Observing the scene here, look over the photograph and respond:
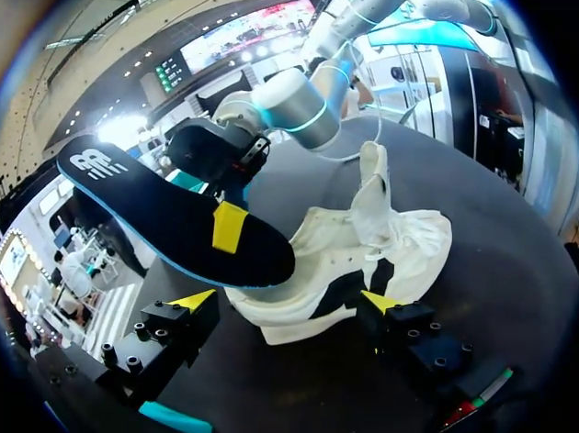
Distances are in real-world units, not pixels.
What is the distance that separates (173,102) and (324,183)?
7.06 m

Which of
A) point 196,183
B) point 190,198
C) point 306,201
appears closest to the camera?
point 190,198

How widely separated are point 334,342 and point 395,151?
50.3 cm

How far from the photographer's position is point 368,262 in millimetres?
165

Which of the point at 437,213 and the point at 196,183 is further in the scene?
the point at 196,183

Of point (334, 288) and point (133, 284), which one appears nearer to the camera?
point (334, 288)

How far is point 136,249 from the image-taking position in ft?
9.18

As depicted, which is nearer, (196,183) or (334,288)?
(334,288)

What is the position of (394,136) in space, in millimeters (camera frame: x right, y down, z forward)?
(362, -278, 558)

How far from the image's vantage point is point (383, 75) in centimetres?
287.0

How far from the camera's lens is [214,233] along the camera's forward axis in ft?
0.50

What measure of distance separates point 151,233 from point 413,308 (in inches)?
6.37

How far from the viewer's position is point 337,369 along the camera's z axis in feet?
0.52

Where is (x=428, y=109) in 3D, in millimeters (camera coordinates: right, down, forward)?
(1332, -1034, 1293)

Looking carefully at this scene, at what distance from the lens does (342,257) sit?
0.15 meters

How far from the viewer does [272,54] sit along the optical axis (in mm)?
4577

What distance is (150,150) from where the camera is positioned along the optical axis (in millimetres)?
4817

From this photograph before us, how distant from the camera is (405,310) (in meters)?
0.07

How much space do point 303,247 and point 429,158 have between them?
430 mm

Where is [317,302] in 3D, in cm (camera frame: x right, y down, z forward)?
(2.5, 7.8, 16.3)

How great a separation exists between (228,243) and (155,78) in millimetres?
7689

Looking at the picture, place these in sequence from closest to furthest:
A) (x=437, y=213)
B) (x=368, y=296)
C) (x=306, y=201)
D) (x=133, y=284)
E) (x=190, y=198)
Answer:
(x=368, y=296)
(x=190, y=198)
(x=437, y=213)
(x=306, y=201)
(x=133, y=284)

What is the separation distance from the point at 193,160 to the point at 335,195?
0.992 ft
